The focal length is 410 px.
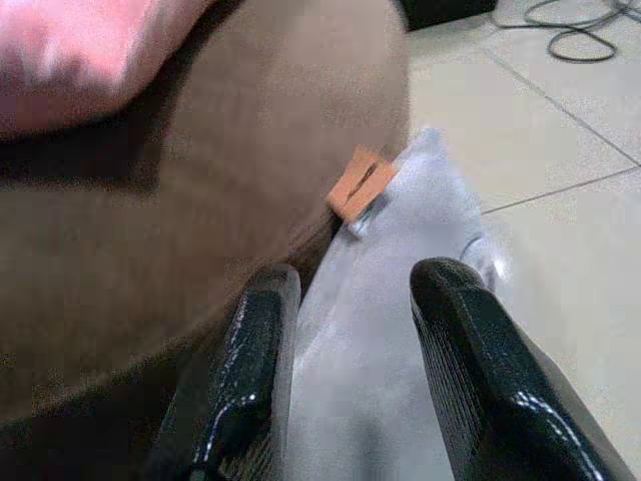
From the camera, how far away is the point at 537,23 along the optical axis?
114.7cm

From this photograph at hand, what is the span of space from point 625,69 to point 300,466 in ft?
3.783

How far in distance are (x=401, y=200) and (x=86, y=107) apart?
19.6cm

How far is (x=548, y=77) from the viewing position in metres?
0.967

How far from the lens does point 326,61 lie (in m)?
0.355

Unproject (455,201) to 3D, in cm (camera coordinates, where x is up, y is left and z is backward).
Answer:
(2.7, -9.0, -27.8)

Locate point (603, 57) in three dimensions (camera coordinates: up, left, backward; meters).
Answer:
(0.448, -0.682, -0.990)

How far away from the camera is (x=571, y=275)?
0.628 meters

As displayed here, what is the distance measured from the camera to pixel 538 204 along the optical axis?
730 mm

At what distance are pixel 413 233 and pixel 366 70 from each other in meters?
0.183

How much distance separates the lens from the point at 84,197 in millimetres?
271

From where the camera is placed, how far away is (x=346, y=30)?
0.396m

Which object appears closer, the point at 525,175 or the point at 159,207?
the point at 159,207

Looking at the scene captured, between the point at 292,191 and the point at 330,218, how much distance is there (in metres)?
0.031

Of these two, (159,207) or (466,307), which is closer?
(466,307)

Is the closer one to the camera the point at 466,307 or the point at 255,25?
the point at 466,307

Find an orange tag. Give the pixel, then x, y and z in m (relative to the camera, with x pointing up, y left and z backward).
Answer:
(361, 184), at (0.038, -0.026, -0.272)

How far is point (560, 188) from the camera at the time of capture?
29.45 inches
